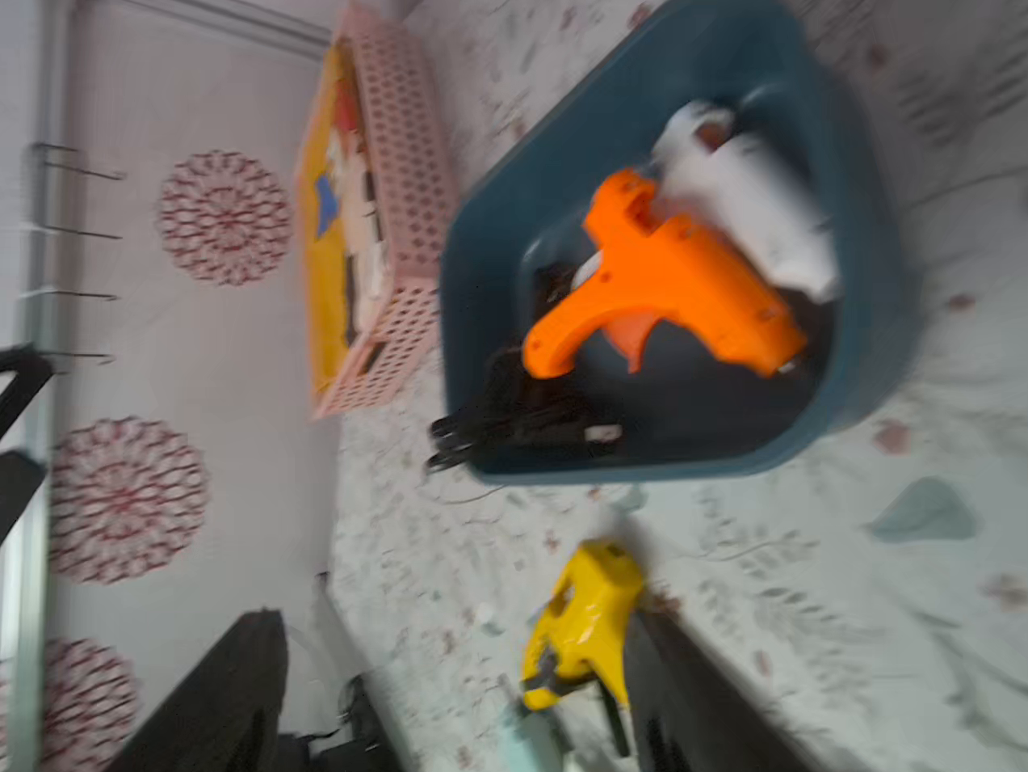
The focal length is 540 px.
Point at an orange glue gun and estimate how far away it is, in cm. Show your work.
Pixel: (671, 272)
Edges: (590, 277), (781, 370)
Size in pixels = √((781 − 590)² + (370 − 277)²) = 212 px
True size ≈ 9.0 cm
Distance from the camera = focal length × true size ÷ size in pixels = 540 × 9.0 ÷ 212 = 22.9 cm
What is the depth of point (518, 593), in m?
0.380
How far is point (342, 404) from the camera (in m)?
0.563
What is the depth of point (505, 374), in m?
0.318
